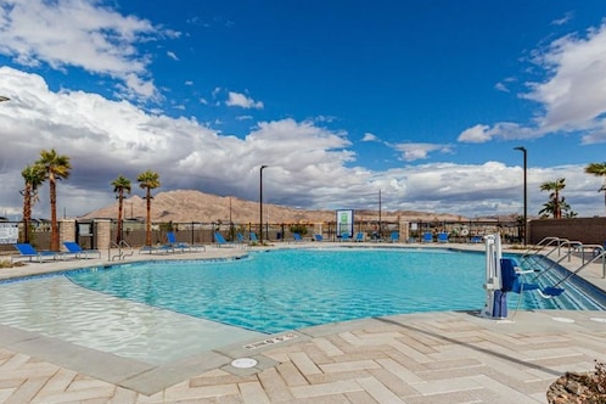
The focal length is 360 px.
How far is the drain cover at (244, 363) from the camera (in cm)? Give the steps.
Edge pixels: (230, 364), (258, 362)
Physical span: about 24.3 cm
Span in the image = sqrt((258 - 230)^2 + (364 - 362)^2) = 28 px
Depth = focal length * physical span / span in the image = 360 * 24.3 / 28 = 312.4 cm
